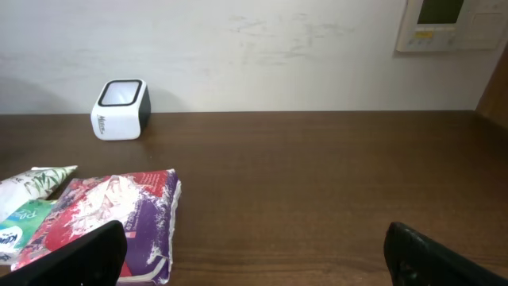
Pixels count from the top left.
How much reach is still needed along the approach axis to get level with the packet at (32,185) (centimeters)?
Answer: The packet at (32,185) is 19 cm ahead.
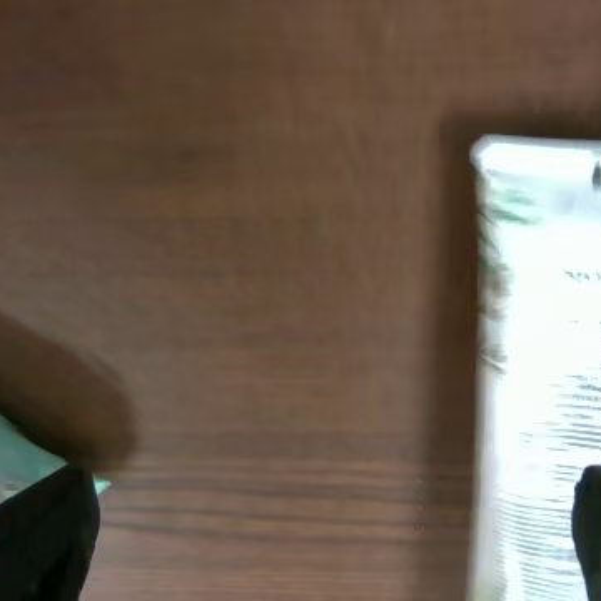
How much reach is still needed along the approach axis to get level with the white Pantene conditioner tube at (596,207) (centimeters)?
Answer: The white Pantene conditioner tube at (596,207) is 10 cm ahead.
